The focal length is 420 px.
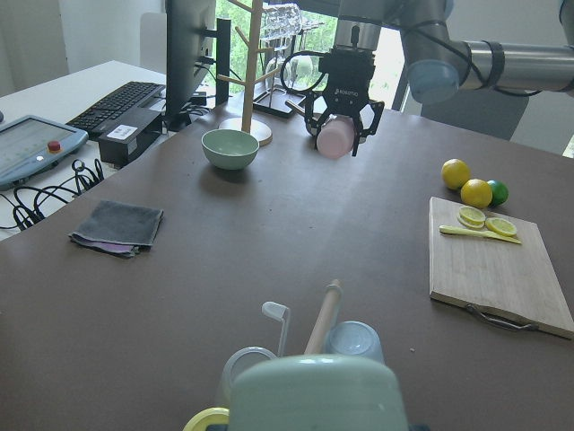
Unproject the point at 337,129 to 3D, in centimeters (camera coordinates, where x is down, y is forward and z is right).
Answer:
(-15.1, 71.5, 8.6)

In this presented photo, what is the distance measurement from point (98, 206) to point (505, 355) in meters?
0.75

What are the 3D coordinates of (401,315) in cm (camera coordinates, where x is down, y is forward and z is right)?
(15.9, 68.2, 18.6)

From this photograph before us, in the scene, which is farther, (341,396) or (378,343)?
(378,343)

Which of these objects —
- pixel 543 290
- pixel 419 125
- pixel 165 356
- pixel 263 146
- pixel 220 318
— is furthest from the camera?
pixel 419 125

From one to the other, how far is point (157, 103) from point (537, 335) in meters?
1.24

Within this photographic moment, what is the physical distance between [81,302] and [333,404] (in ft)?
1.98

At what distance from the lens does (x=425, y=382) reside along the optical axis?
1.918 feet

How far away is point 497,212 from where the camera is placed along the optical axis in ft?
3.26

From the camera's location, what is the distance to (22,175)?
0.99 metres

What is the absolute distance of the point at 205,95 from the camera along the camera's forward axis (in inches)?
56.99

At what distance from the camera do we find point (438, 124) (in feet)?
4.64

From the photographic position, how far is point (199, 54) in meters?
1.23

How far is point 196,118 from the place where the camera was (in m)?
1.19

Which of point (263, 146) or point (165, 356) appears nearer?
point (165, 356)

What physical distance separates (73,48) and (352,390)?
105.68 inches

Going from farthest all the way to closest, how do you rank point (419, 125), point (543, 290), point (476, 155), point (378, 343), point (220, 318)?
point (419, 125) > point (476, 155) > point (543, 290) > point (220, 318) > point (378, 343)

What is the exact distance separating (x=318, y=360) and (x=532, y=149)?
4.856 ft

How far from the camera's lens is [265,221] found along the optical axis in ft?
2.75

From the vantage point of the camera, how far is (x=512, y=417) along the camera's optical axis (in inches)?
21.90

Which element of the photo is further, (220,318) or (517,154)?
(517,154)

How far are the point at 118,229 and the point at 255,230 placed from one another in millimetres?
247

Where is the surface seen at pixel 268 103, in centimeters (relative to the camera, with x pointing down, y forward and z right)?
(-35.8, 130.8, -5.9)
